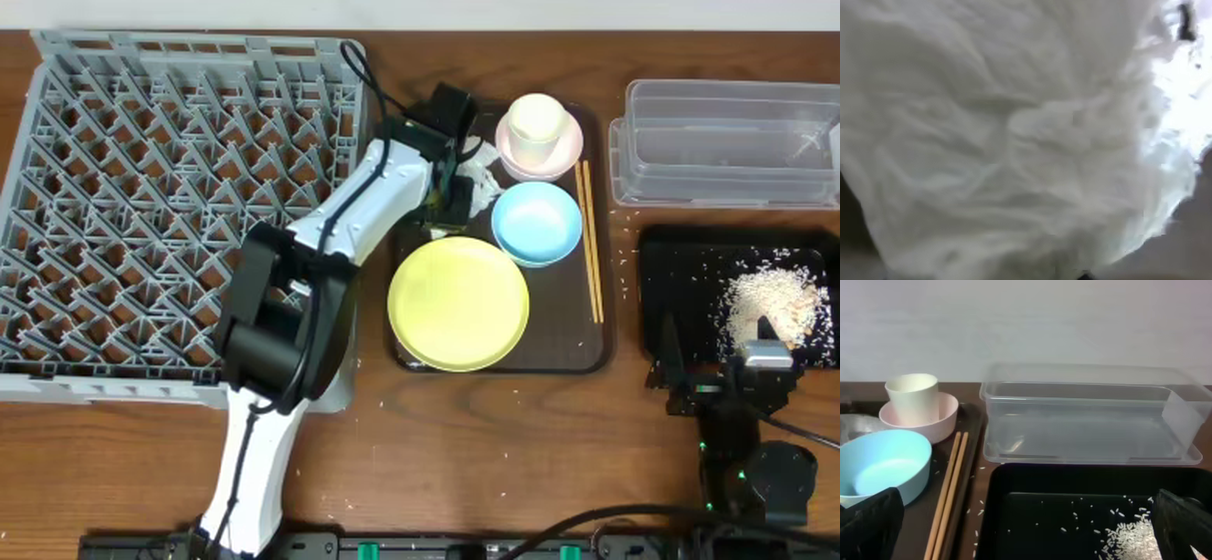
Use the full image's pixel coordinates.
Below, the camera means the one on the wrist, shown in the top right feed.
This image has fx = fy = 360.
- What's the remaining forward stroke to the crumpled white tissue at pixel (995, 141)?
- 0.6 cm
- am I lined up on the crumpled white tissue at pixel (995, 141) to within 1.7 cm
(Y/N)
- N
